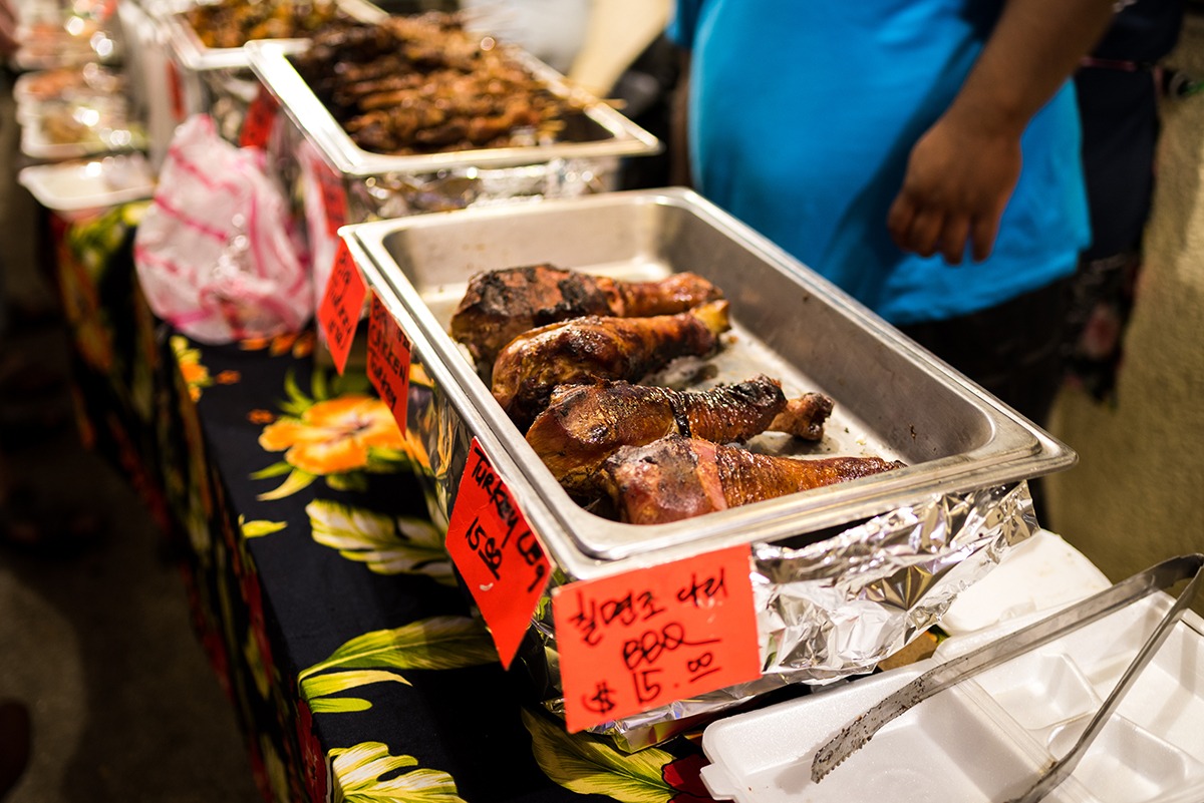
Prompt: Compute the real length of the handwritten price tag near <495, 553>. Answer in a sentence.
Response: In real life, the handwritten price tag near <495, 553> is about 13 cm long.

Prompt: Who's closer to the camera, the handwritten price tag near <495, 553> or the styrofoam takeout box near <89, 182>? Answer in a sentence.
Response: When the handwritten price tag near <495, 553> and the styrofoam takeout box near <89, 182> are compared by distance to the camera, the closer is the handwritten price tag.

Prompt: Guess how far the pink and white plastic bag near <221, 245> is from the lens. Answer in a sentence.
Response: The pink and white plastic bag near <221, 245> appears at a camera distance of 131 cm.

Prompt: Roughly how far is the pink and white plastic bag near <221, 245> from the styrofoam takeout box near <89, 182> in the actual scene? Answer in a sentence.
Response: The styrofoam takeout box near <89, 182> lies at a distance from the pink and white plastic bag near <221, 245> of about 61 cm.

